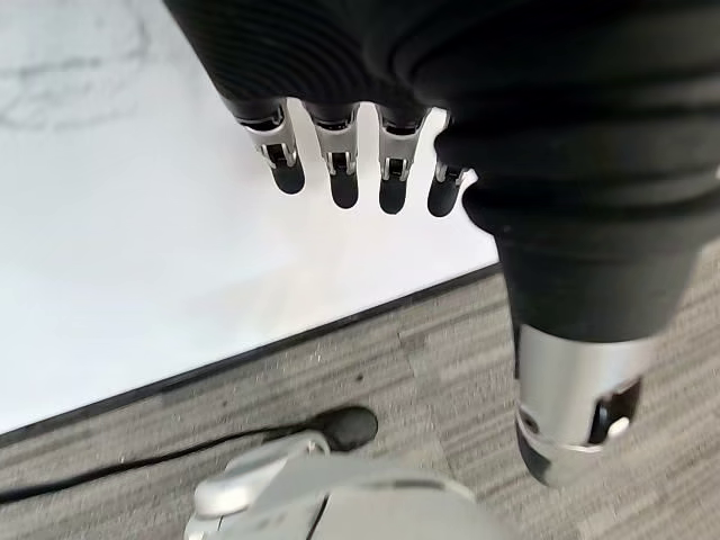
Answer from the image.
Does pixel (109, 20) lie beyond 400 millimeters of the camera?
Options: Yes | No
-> No
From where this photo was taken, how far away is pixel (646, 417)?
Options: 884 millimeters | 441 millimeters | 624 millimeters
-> 624 millimeters
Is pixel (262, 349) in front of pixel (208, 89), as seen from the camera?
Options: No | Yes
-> No
